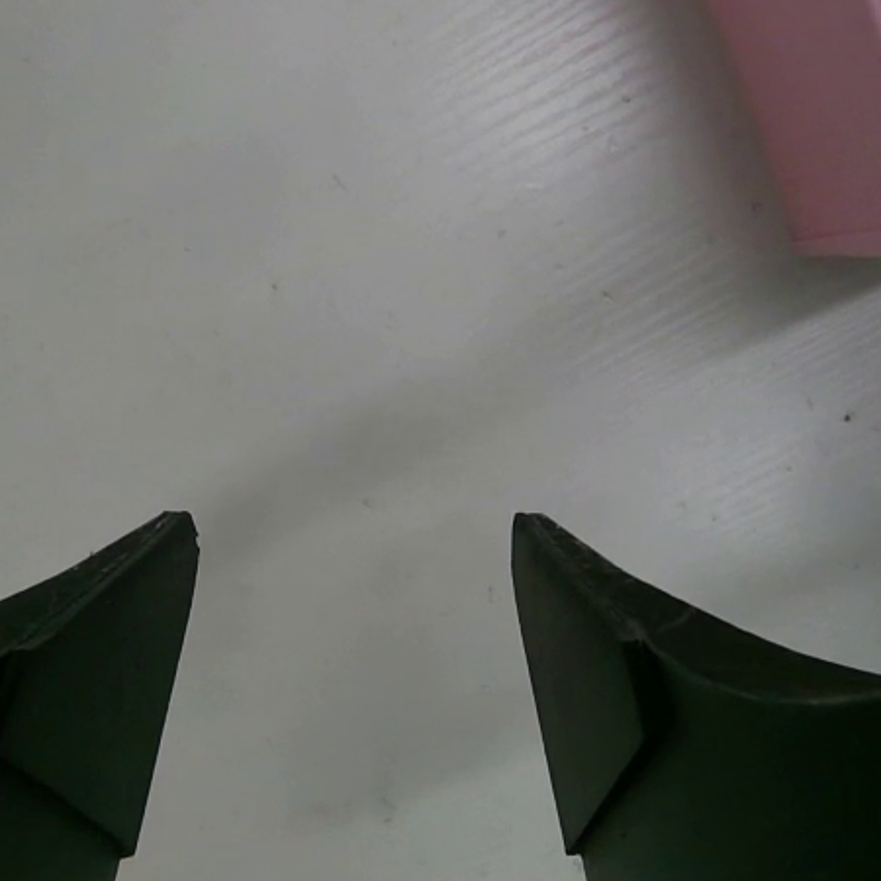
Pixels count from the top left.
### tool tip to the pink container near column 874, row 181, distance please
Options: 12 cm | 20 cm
12 cm

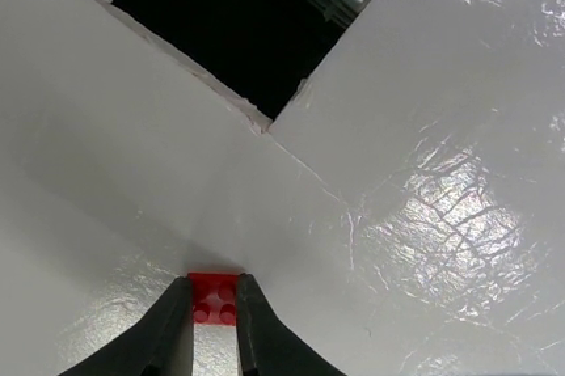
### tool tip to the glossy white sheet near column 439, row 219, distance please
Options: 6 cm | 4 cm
6 cm

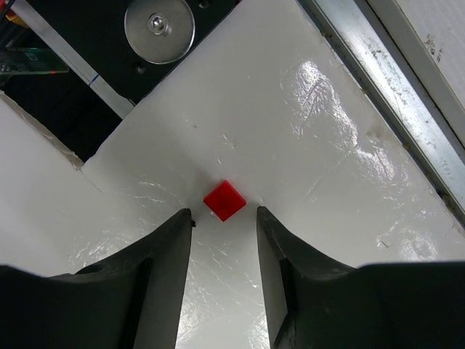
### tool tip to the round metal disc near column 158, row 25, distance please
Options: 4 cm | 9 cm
9 cm

